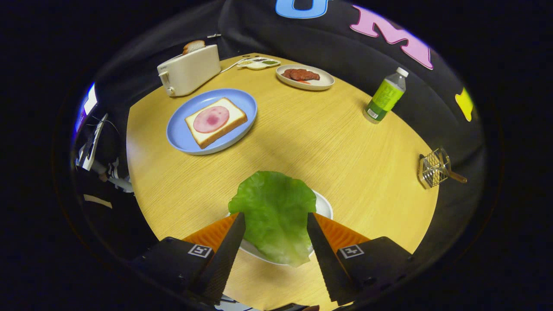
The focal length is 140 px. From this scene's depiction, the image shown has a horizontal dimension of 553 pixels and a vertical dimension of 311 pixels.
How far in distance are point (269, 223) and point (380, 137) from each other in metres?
0.351

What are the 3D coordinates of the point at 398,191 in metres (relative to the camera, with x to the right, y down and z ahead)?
(0.260, 0.078, 0.225)

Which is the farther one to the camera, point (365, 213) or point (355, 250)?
point (365, 213)

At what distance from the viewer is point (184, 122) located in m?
0.261

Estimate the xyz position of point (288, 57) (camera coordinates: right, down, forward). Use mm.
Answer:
(44, -635, 556)

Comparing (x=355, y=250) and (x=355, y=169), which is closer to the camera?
(x=355, y=250)

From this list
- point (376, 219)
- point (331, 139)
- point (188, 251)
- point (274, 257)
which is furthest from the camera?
point (331, 139)

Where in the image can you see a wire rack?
[434, 168]

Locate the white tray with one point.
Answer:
(325, 208)

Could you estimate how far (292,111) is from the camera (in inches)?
12.49

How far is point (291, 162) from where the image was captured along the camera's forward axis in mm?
248

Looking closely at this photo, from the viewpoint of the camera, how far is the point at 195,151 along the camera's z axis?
20.9 cm

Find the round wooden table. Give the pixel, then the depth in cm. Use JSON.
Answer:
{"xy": [328, 142], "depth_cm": 27.5}

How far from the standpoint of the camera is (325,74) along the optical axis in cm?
40.8

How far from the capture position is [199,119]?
24.7 cm

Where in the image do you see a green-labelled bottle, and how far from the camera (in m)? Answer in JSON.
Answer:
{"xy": [386, 96], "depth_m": 0.237}

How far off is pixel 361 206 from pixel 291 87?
39.9cm

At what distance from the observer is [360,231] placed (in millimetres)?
186

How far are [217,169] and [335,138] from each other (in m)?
0.244

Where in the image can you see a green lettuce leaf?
[274,211]

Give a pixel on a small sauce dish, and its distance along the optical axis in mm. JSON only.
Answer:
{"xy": [259, 63], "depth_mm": 449}

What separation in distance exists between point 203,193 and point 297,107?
11.80 inches

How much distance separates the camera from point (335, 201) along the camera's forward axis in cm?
21.4
